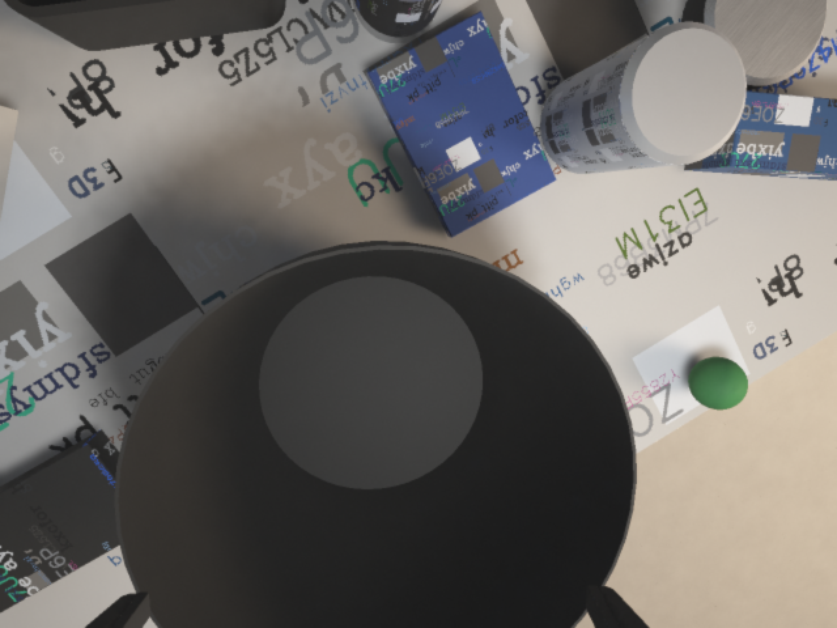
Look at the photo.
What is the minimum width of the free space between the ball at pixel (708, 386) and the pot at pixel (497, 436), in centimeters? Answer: 13.9 cm
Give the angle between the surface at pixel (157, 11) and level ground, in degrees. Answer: 90°
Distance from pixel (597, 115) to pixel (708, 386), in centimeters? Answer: 22.5 cm
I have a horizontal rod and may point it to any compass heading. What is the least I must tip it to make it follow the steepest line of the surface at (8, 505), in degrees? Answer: 0°
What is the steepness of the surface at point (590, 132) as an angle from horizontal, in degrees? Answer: 90°
